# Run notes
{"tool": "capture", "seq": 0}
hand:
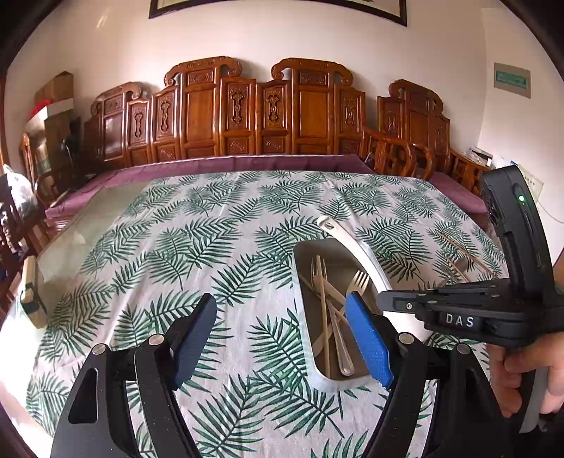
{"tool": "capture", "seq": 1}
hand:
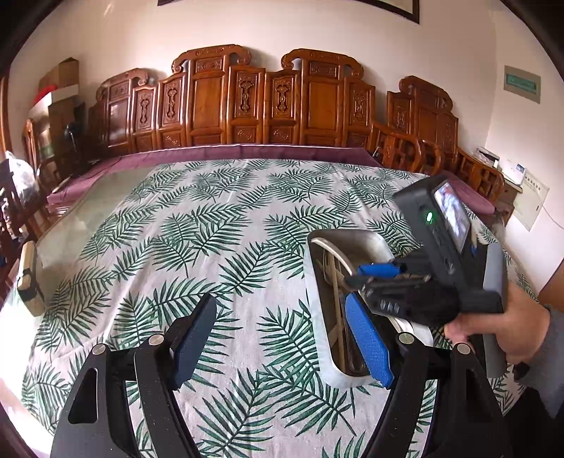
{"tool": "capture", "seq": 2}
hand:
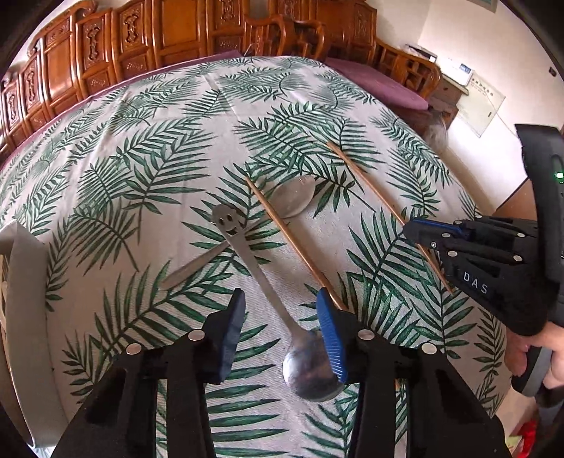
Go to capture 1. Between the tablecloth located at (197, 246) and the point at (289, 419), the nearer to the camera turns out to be the point at (289, 419).
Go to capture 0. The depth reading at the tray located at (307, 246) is 0.33 m.
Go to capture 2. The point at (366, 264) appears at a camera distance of 0.16 m.
